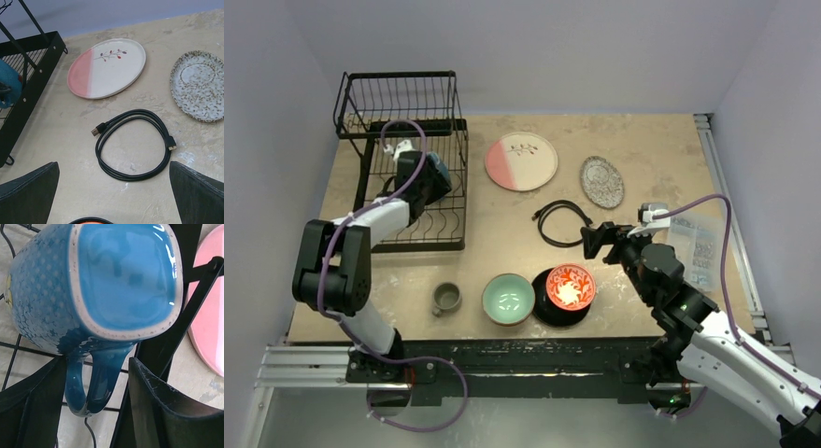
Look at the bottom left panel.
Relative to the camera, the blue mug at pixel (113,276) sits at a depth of 8.6 centimetres.
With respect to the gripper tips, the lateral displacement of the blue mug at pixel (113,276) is 0.9 centimetres right.
